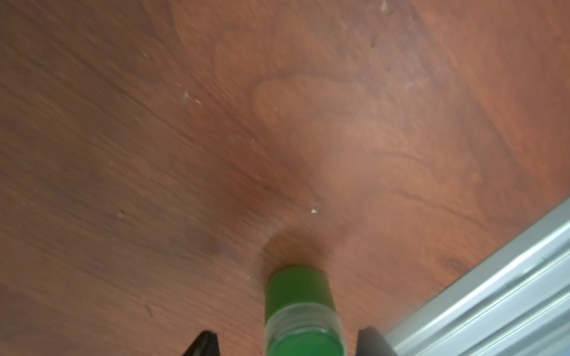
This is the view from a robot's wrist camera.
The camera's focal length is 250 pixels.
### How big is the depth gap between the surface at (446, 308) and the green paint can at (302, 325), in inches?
1.7 inches

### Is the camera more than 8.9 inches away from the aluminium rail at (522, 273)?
No

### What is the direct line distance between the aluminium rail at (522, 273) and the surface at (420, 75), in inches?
4.9 inches

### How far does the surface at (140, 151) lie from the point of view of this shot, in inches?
3.8 inches

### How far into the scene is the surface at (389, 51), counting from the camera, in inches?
3.5 inches

